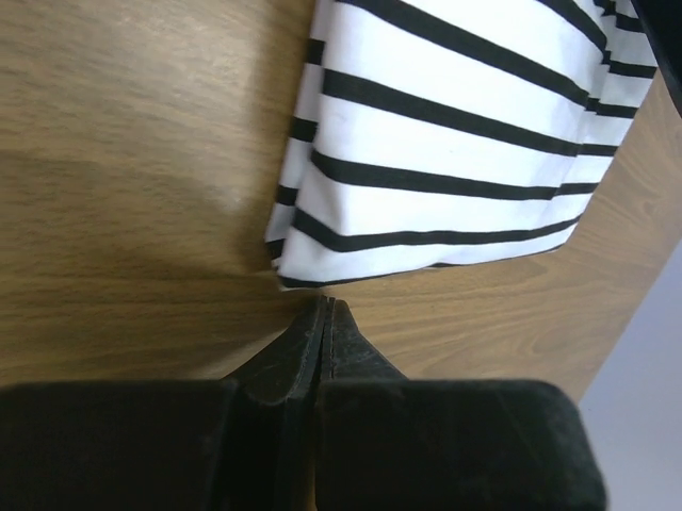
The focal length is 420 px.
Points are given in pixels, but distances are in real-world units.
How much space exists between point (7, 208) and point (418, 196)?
0.342 feet

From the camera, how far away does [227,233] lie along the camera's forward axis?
0.378 feet

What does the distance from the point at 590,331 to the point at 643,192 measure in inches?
7.14

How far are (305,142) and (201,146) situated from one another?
2.9cm

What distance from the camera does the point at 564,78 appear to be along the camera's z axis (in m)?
0.156

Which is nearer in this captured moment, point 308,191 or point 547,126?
point 308,191

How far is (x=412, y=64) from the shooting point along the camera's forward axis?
11.0 centimetres

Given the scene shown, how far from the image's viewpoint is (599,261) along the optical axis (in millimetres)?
359

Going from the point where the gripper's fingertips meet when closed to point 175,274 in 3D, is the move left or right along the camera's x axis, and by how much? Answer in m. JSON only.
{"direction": "left", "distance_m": 0.039}

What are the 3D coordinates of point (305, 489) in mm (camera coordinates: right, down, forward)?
(-7, 43, 78)

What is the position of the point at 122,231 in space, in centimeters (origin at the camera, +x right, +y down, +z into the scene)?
(-5.2, -0.7, 9.7)

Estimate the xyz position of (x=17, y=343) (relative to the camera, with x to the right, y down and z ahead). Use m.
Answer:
(-0.074, 0.019, 0.093)

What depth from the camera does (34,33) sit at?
7.3cm

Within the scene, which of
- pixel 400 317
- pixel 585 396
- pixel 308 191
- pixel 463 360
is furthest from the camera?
pixel 585 396

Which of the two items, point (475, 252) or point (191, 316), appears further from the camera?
point (475, 252)

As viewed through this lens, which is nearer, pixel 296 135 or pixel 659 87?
pixel 296 135

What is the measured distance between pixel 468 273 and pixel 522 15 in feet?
0.395

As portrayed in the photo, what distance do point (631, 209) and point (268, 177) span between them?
1.174 feet

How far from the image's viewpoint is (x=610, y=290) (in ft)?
1.428

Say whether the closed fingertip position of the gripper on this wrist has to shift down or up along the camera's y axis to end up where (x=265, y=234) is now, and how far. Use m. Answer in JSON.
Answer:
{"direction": "up", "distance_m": 0.024}

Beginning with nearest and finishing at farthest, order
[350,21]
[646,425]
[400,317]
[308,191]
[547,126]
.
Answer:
[350,21]
[308,191]
[547,126]
[400,317]
[646,425]

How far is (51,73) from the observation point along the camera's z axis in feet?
0.251

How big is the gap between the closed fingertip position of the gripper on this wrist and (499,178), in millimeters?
81

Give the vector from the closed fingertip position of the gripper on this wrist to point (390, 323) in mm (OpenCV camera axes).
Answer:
(27, 12, 40)

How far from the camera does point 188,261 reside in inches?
4.37

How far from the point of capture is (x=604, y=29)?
16.3cm

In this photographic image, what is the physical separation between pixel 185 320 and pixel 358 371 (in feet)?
0.201
